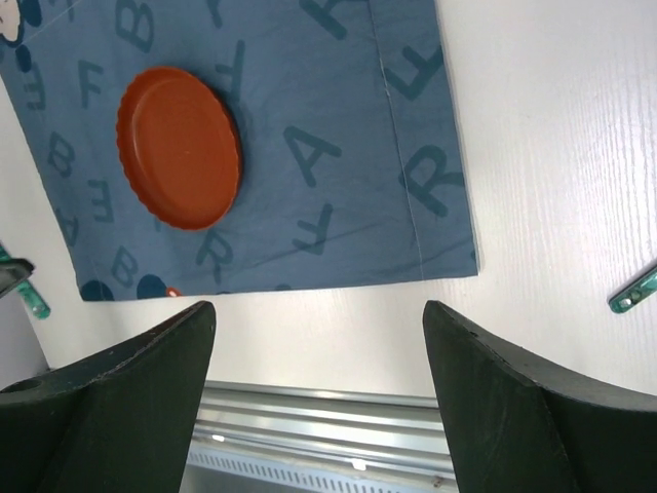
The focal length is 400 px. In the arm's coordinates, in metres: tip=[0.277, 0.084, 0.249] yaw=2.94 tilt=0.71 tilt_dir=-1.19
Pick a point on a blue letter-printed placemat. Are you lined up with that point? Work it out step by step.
Blue letter-printed placemat: pixel (334, 87)
Where the gripper would land if it went straight down: (436, 204)
Error right in the image ≈ -0.097 m
Error up in the image ≈ 0.096 m
Image right, in the arm's axes = (cos(yaw), sin(yaw)) = (cos(2.94), sin(2.94)) = (-0.980, 0.200)
Image up, in the arm's axes = (-sin(yaw), cos(yaw)) = (-0.200, -0.980)
Move = error right × image right + error up × image up = -0.097 × (-0.980, 0.200) + 0.096 × (-0.200, -0.980) = (0.076, -0.113) m
New position = tip + move = (0.277, 0.084) + (0.076, -0.113) = (0.353, -0.029) m
Distance to move = √(0.076² + (-0.113)²) = 0.136 m
Lined up (within 0.02 m)? 0.136 ≥ 0.02, so no
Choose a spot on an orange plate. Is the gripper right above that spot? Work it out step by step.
Orange plate: pixel (177, 136)
Where the gripper would land if it went straight down: (436, 204)
Error right in the image ≈ -0.288 m
Error up in the image ≈ 0.051 m
Image right, in the arm's axes = (cos(yaw), sin(yaw)) = (cos(2.94), sin(2.94)) = (-0.980, 0.200)
Image up, in the arm's axes = (-sin(yaw), cos(yaw)) = (-0.200, -0.980)
Move = error right × image right + error up × image up = -0.288 × (-0.980, 0.200) + 0.051 × (-0.200, -0.980) = (0.272, -0.108) m
New position = tip + move = (0.277, 0.084) + (0.272, -0.108) = (0.549, -0.024) m
Distance to move = √(0.272² + (-0.108)²) = 0.293 m
Lined up (within 0.02 m)? 0.293 ≥ 0.02, so no
